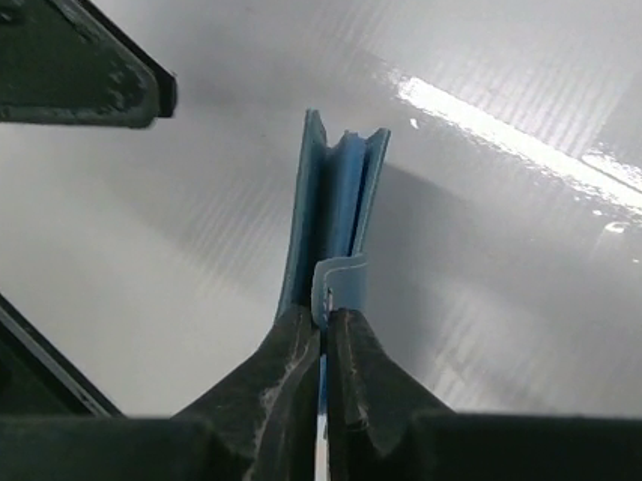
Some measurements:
depth of pixel column 624, row 385
[millimetres] No need to be exact. Don't use digits.
two hundred seven millimetres

Quick check: how far is pixel column 15, row 60 from pixel column 624, row 385 (millimetres)? No need to be exact. Don't use digits.
two hundred sixteen millimetres

Of the two, pixel column 15, row 60 and pixel column 557, row 114, which one is farther back?
pixel column 557, row 114

Does the camera see pixel column 575, row 190 at a greater distance than pixel column 127, row 332? Reply YES or NO.
NO

How far is pixel column 27, row 456 from where the picture was taken (millimetres)? No need to be exact. Don't use digits.
thirty-two millimetres

Estimate the distance from the camera to pixel column 412, row 412. [millimetres] No need to be exact. Don't use digits.
seventy-nine millimetres

Kindly provide the distance between pixel column 127, row 332 and pixel column 27, row 456. [millimetres] No need to be exact. Don't use digits.
two hundred ninety-one millimetres

Give an estimate of the distance between pixel column 412, row 412 and pixel column 557, row 114. [millimetres] No need to be exact. Don't use digits.
one hundred seventy-seven millimetres

